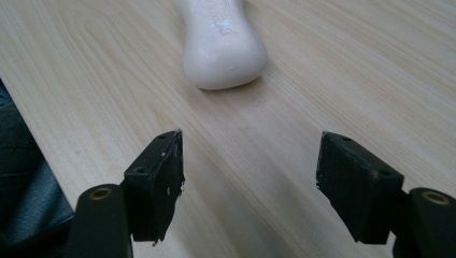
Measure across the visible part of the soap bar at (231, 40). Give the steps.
True size ≈ 4.5 cm
Opposite edges: (185, 46), (260, 37)
Apparent size = sqrt((260 - 185)^2 + (46 - 37)^2) = 76 px
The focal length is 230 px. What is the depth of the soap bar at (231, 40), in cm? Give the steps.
Distance from the camera = focal length * true size / apparent size = 230 * 4.5 / 76 = 13.6 cm
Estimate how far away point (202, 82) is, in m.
0.14
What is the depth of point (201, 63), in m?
0.13
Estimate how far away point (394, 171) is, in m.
0.07
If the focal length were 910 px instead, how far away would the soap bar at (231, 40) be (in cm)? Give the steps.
Distance from the camera = focal length * true size / apparent size = 910 * 4.5 / 76 = 53.9 cm
